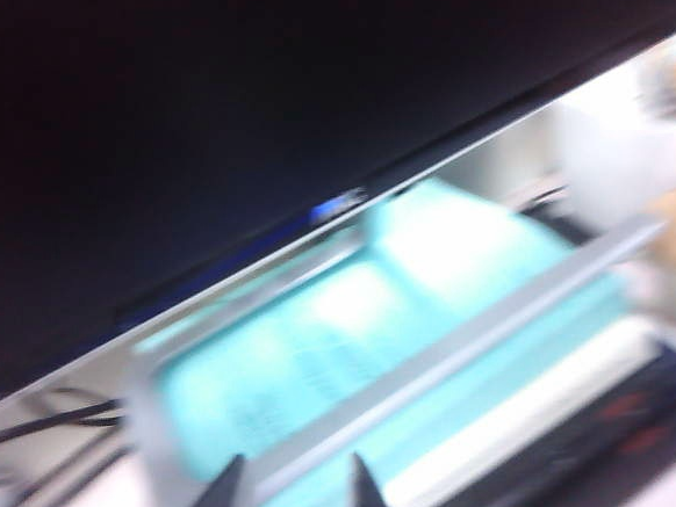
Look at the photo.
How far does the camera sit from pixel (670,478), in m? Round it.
Somewhere near 0.28 m.
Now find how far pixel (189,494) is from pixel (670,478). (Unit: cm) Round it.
About 25 cm apart.
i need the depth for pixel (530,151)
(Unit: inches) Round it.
Its depth is about 20 in.
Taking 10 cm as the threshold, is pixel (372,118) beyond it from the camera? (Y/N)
Y
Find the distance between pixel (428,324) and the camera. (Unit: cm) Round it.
Around 29 cm.
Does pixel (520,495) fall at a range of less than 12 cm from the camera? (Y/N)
N
